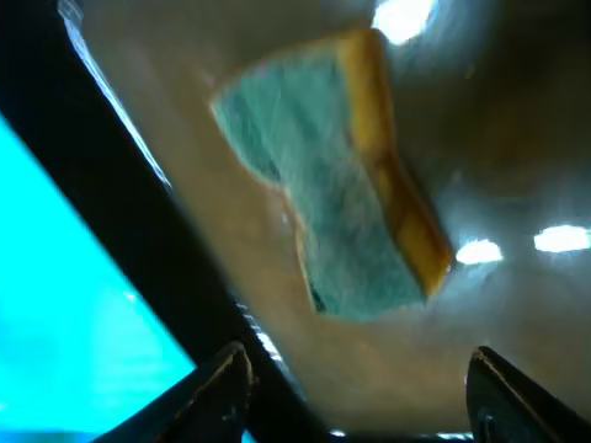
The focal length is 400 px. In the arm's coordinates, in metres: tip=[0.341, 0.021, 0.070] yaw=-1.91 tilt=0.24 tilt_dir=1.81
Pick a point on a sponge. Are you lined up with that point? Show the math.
Sponge: at (335, 185)
Going straight down, the gripper lands at: (385, 250)
Offset right in the image ≈ -0.017 m
Offset up in the image ≈ 0.023 m
Image right, in the arm's axes = (cos(yaw), sin(yaw)) = (cos(-1.91), sin(-1.91)) = (-0.333, -0.943)
Image up, in the arm's axes = (-sin(yaw), cos(yaw)) = (0.943, -0.333)
Move = offset right * image right + offset up * image up = -0.017 * (-0.333, -0.943) + 0.023 * (0.943, -0.333) = (0.027, 0.008) m
Goal = tip + move = (0.341, 0.021) + (0.027, 0.008) = (0.368, 0.029) m
Length of the move = sqrt(0.027^2 + 0.008^2) = 0.028 m
Lined up (within 0.02 m)? 0.028 >= 0.02, so no
